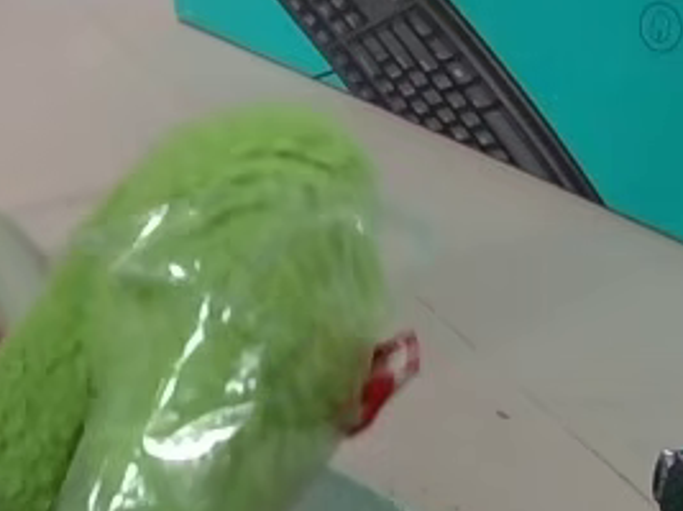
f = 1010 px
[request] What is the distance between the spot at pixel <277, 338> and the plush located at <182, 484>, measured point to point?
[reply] 14 mm
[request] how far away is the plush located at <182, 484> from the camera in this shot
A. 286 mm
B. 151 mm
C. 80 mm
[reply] C.
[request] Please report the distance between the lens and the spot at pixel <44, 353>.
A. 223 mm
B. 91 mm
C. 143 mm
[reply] B.
